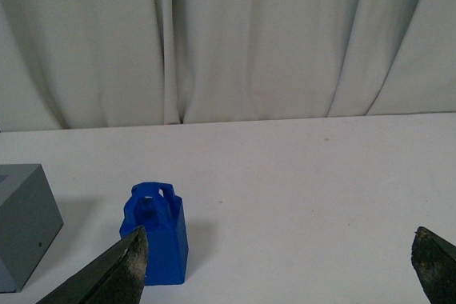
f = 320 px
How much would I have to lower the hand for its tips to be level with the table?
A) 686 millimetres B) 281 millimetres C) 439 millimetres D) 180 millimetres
D
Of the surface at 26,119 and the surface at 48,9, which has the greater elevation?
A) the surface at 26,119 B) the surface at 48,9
B
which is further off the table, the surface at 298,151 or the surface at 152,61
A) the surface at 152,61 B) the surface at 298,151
A
